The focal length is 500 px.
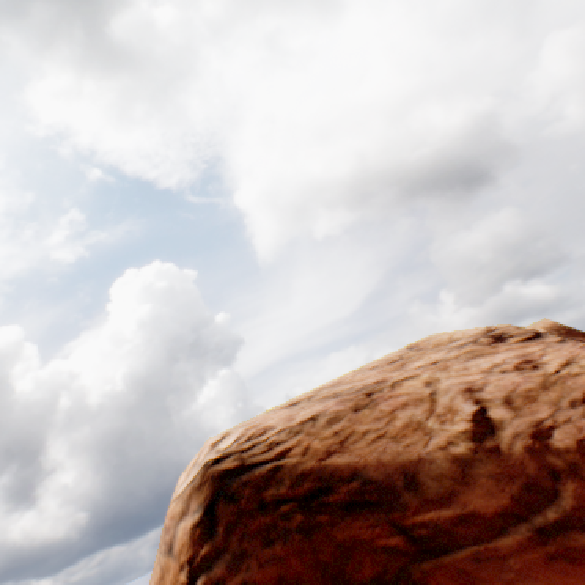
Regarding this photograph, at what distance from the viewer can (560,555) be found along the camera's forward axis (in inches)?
242

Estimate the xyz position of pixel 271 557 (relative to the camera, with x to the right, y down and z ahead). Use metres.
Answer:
(-0.33, 3.06, 6.52)

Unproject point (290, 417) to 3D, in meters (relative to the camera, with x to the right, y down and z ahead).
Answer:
(-0.13, 2.05, 9.04)

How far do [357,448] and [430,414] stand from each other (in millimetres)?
1483

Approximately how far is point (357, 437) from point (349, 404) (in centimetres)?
117

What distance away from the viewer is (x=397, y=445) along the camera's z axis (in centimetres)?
755

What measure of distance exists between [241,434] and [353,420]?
6.02 ft

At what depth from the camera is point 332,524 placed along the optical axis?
259 inches

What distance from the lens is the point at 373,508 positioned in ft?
22.0

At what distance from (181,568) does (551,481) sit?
4.62 meters

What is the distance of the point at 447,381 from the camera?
374 inches

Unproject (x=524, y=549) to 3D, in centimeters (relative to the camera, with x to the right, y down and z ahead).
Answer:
(235, 263, 622)

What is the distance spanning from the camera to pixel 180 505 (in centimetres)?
738

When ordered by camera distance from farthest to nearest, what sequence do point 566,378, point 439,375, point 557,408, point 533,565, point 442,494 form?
1. point 439,375
2. point 566,378
3. point 557,408
4. point 442,494
5. point 533,565

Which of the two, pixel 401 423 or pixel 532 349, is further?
pixel 532 349

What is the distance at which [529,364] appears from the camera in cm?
990

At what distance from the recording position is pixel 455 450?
7.31 metres

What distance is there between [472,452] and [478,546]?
4.05ft

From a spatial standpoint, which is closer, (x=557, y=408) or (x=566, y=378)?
(x=557, y=408)

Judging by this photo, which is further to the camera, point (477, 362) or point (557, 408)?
point (477, 362)

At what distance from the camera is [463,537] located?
6.37m

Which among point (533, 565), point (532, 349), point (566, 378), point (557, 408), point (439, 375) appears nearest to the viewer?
point (533, 565)

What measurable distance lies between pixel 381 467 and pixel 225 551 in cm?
221
